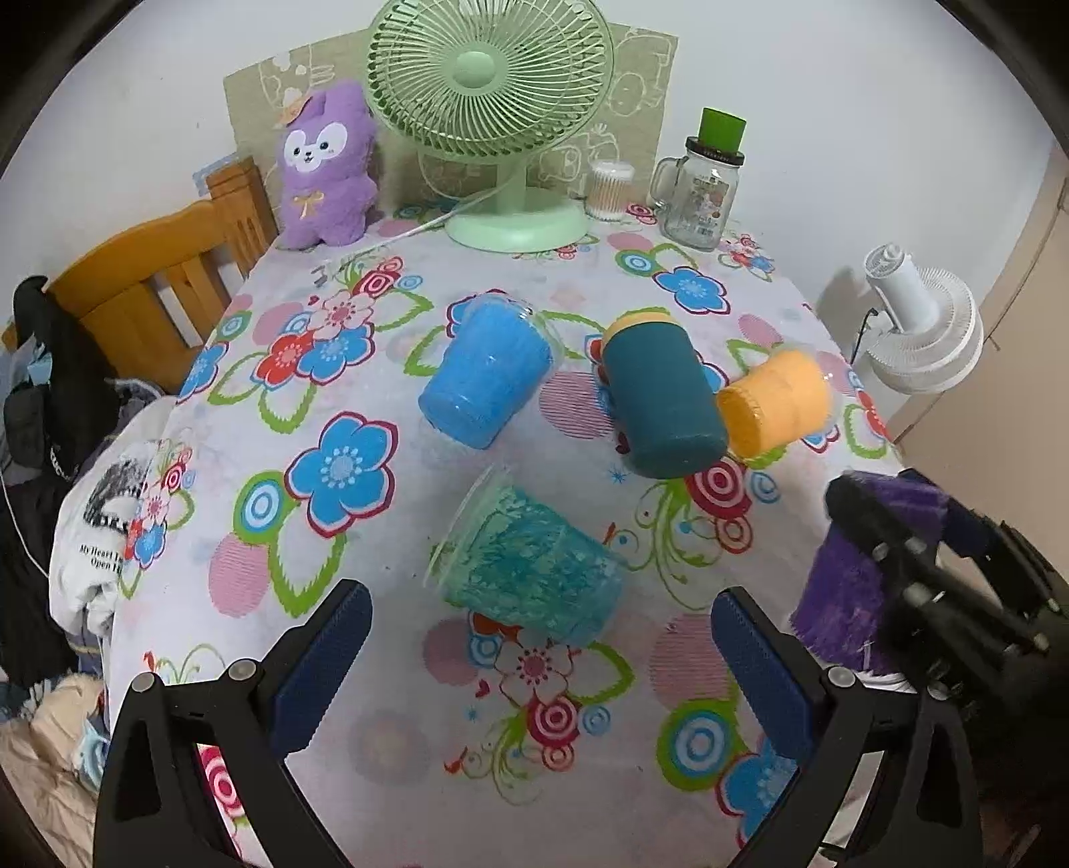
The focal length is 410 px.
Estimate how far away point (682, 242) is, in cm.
43.9
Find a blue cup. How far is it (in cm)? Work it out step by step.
Pixel: (499, 356)
Opposite edges: (447, 349), (532, 394)
Size in the image = √((532 − 447)² + (394 − 349)²) = 96 px
Real size ≈ 6.1 cm
Depth = focal length × real size ÷ size in the image = 410 × 6.1 ÷ 96 = 26.1 cm
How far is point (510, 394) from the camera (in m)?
0.248
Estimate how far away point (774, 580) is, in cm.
22.8
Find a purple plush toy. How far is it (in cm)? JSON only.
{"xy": [328, 191], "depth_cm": 35.6}
